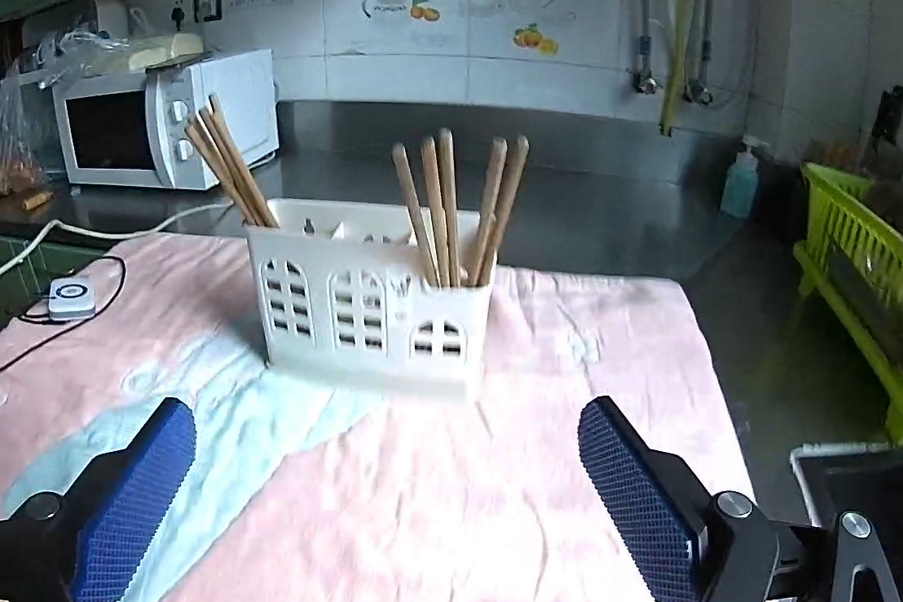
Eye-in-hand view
[request] Before the grasp: does the white utensil holder seen at 350,312 fit within a 38 centimetres grip aperture? Write 1 for yes and 0 for no.
[reply] 1
[request] Tell me how far into the scene the white microwave seen at 120,123 sits, measured from the camera. Measure in centimetres.
[reply] 90.3
[request] need distance the white utensil holder seen at 350,312 to the soap bottle seen at 740,186
Measure in centimetres.
[reply] 84.9
